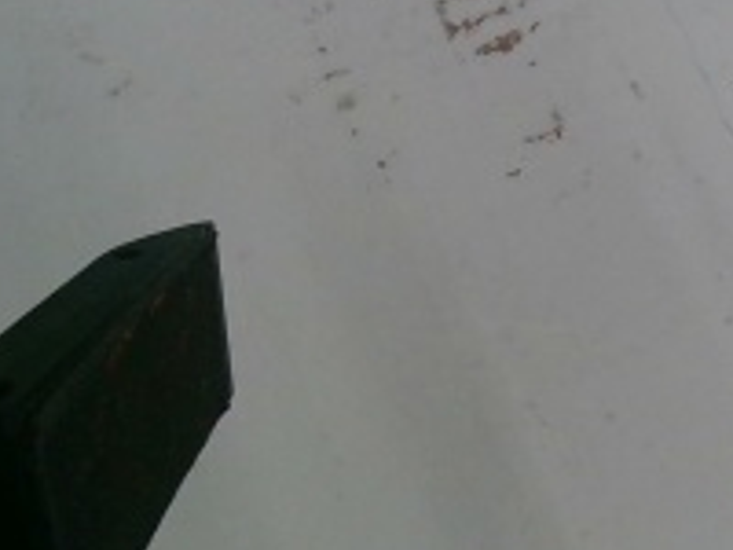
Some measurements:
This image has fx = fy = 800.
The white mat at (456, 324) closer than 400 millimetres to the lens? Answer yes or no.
Yes.

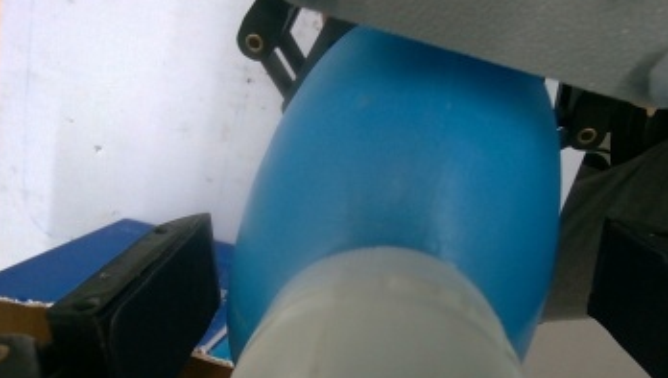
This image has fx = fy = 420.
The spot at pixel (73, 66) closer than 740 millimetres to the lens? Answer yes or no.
Yes.

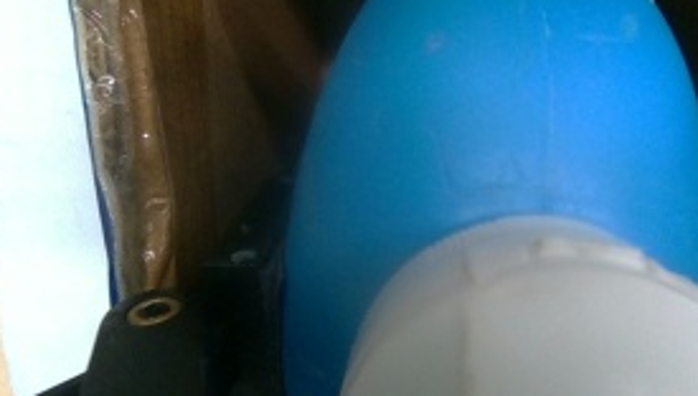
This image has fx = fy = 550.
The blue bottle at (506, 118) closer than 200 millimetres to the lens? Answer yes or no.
Yes.

